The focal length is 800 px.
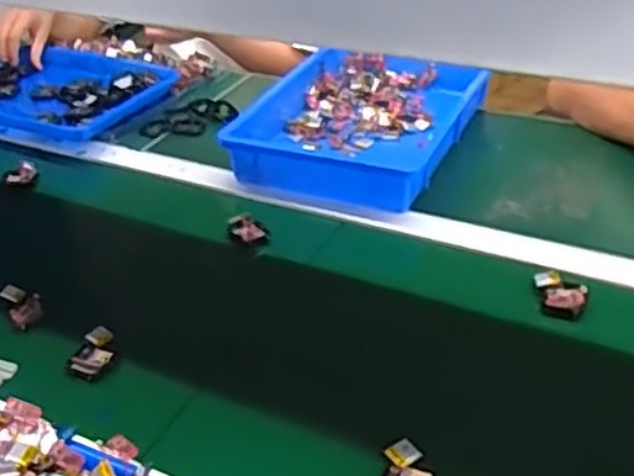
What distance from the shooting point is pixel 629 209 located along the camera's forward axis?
950 millimetres

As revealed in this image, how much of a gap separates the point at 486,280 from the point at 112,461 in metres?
0.399

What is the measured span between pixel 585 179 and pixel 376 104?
282 mm

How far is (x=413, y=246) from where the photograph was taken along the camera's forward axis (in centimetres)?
82.7

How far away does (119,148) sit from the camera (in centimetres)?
102.2

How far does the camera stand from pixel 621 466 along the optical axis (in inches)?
44.11

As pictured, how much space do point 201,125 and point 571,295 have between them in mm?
537

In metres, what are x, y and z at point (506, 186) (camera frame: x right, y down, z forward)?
(0.206, -0.055, 0.935)

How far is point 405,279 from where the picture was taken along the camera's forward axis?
801mm

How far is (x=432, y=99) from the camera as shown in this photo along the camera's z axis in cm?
113.2

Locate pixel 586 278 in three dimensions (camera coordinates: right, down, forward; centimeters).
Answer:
(24.5, 3.9, 78.1)

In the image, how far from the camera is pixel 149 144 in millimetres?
1049

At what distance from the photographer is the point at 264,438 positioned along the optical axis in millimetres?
624

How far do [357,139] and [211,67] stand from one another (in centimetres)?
31.6

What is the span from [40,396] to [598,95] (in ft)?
2.362

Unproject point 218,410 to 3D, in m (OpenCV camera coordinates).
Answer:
(-0.083, 0.143, 0.650)

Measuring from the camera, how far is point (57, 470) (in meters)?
0.556
